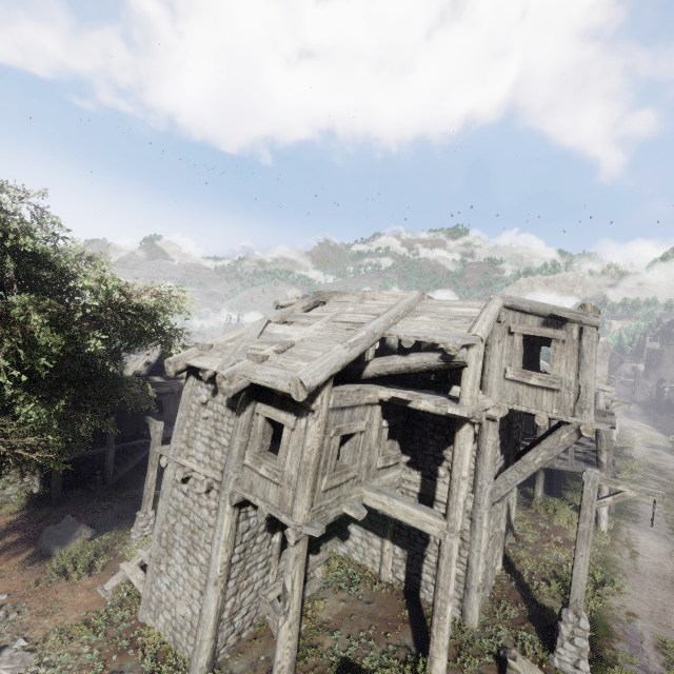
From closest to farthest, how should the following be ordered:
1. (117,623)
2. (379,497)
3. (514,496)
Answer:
(379,497)
(117,623)
(514,496)

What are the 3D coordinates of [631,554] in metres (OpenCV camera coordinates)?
(11.08, 8.19, 12.69)

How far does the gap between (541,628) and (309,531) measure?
7754 millimetres

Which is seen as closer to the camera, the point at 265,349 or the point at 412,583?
the point at 265,349

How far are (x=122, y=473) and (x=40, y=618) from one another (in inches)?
384

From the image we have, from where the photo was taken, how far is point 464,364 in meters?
7.95

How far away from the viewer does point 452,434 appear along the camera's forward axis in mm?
10156

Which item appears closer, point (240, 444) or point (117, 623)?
point (240, 444)

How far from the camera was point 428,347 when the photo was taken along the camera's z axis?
17.9 metres

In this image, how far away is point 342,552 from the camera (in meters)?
11.9

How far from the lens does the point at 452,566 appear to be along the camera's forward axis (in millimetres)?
7676

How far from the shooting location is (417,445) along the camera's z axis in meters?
10.7

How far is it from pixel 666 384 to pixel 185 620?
3088 inches

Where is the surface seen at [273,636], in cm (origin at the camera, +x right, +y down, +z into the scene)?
(-171, 806, 906)

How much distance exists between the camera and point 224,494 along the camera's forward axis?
8.37m

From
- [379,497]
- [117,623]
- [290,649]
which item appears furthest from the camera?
[117,623]

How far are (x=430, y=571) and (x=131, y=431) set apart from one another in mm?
19700

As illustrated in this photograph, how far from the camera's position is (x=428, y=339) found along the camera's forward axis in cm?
824

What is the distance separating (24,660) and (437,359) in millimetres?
12916

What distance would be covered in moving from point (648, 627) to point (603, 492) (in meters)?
6.36

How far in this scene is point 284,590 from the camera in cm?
723

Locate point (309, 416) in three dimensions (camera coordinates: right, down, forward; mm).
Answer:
(-619, 1763, 7473)

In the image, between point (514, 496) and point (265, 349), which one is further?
point (514, 496)
